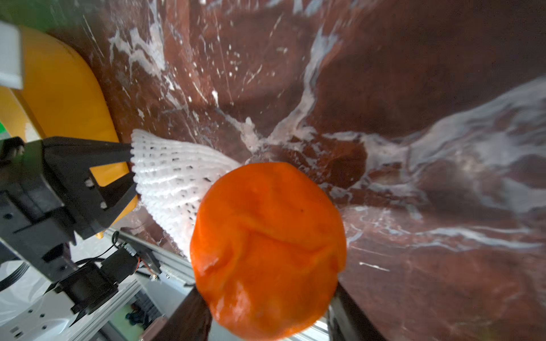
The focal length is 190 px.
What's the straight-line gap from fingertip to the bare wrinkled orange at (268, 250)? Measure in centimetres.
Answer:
3.4
